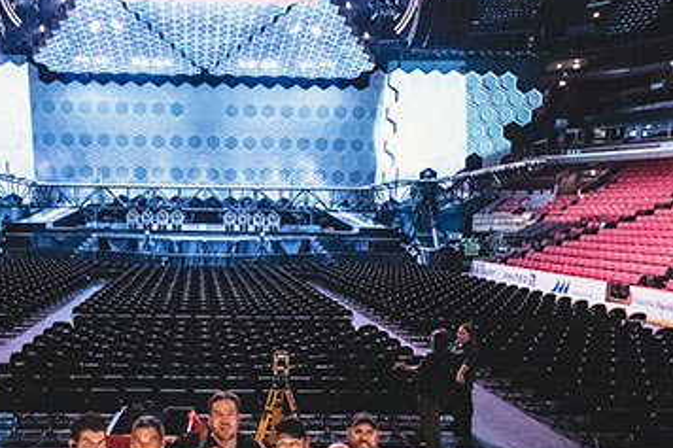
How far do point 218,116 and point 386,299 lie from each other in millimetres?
26390

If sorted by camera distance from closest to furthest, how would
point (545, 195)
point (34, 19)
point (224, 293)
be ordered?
point (224, 293) → point (34, 19) → point (545, 195)

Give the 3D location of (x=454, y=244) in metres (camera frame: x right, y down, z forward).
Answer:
(5.28, 1.13, 33.96)

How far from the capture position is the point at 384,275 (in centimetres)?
2461

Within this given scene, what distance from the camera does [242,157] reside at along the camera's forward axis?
141 ft

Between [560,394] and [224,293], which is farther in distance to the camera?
[224,293]

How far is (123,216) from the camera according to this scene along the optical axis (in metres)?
36.1

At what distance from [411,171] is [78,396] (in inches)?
1325

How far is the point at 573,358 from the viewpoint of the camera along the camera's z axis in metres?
11.5

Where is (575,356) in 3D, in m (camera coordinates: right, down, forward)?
(3.72, 2.16, 11.64)

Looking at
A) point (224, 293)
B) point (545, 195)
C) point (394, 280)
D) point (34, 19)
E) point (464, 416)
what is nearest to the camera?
point (464, 416)

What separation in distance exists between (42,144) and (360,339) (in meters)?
34.3

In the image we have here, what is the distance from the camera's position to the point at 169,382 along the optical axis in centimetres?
890

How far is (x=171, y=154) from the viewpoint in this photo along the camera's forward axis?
4213 cm

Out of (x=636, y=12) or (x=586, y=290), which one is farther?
(x=636, y=12)

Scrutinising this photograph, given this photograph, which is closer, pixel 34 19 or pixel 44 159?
pixel 34 19

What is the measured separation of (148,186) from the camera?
3792 cm

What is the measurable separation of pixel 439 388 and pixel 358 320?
10.5 metres

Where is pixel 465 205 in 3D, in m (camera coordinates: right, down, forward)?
(6.39, -0.77, 37.92)

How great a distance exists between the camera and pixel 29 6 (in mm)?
28284

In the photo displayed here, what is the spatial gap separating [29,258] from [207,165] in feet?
48.7

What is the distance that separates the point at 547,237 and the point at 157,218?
1861cm

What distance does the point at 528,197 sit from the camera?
37.6 meters
